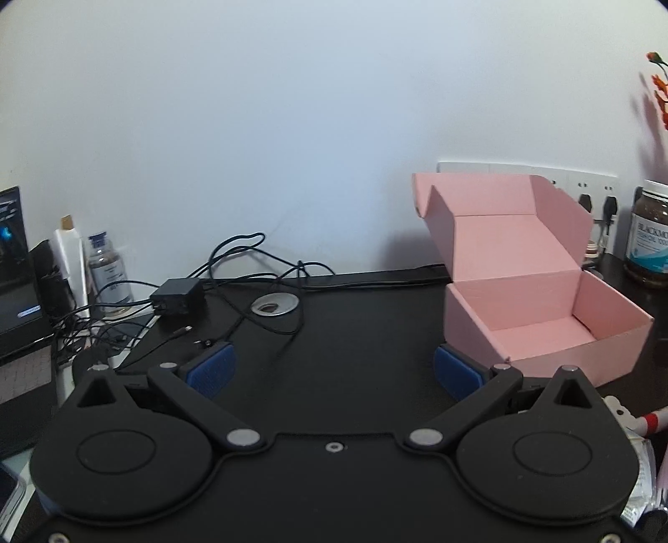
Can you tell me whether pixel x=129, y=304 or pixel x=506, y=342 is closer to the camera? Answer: pixel x=506, y=342
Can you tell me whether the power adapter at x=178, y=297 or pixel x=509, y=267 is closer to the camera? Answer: pixel x=509, y=267
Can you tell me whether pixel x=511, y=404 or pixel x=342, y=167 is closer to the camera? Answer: pixel x=511, y=404
